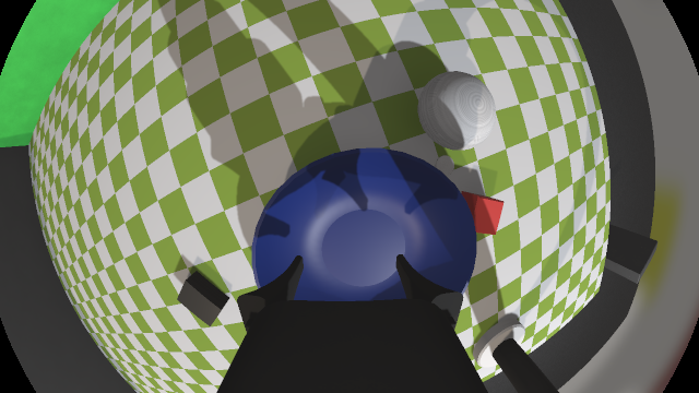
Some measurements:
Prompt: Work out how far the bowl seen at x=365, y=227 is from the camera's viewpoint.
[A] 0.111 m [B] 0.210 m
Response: [B] 0.210 m

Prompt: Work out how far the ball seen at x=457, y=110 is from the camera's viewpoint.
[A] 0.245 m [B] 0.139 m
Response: [B] 0.139 m

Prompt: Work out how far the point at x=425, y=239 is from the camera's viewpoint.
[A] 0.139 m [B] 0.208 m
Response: [B] 0.208 m

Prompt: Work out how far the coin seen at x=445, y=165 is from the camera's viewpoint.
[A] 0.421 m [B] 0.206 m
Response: [B] 0.206 m

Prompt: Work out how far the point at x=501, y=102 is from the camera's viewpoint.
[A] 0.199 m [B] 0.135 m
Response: [A] 0.199 m

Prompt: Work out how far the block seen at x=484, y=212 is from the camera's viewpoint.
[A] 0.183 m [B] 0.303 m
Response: [A] 0.183 m

